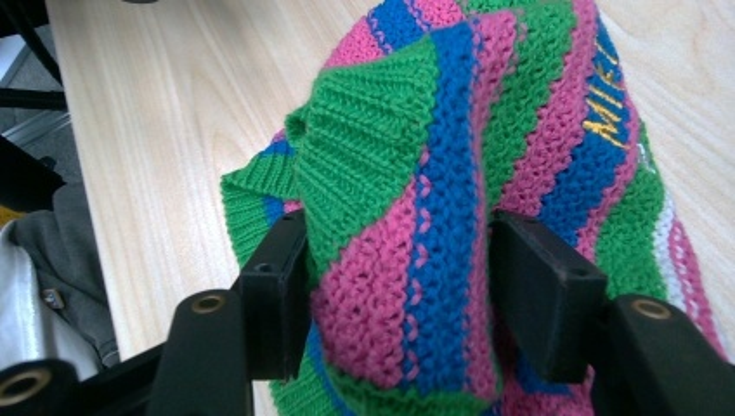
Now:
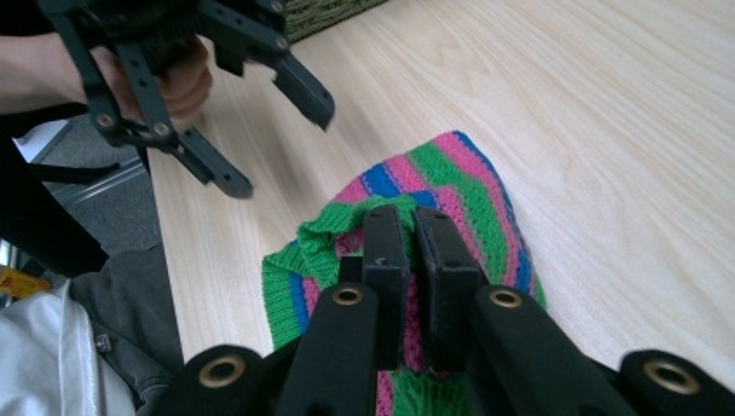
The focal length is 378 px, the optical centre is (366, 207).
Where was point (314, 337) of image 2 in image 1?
on the gripper
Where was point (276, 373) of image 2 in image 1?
on the gripper
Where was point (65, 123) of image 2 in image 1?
[26, 40]
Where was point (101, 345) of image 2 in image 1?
[51, 301]
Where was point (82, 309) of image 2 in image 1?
[25, 257]
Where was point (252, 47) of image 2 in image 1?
moved
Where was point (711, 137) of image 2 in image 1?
out of view
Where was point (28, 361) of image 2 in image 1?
out of view
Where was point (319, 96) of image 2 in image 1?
moved
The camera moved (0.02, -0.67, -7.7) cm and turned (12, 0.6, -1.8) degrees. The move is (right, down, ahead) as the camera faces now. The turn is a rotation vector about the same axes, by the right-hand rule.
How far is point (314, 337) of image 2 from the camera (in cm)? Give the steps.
In image 1: it moves with the camera, so can't triangulate
Estimated depth ≈ 5.8 cm
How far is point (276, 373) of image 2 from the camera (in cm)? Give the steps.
In image 1: it moves with the camera, so can't triangulate
Estimated depth ≈ 6.0 cm
